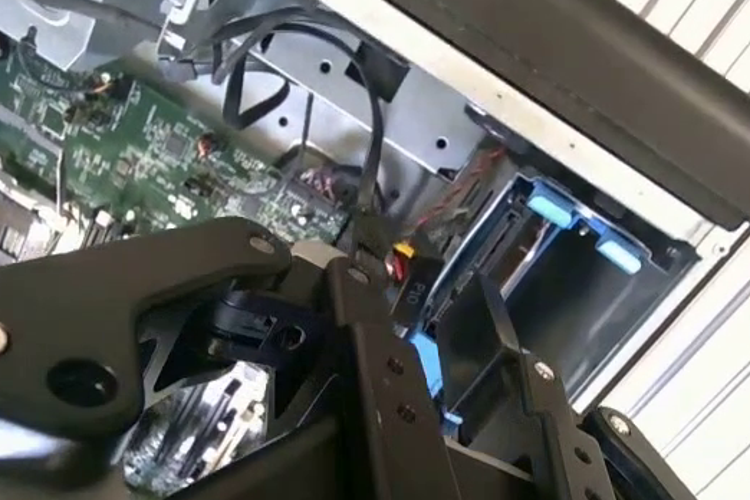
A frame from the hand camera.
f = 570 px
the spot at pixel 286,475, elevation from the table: 29.5 cm
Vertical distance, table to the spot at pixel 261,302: 25.6 cm
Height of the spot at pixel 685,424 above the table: 0.0 cm
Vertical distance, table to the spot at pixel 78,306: 28.8 cm
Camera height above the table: 35.5 cm
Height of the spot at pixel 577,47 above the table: 16.6 cm
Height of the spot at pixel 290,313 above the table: 25.3 cm
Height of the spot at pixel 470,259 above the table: 14.1 cm
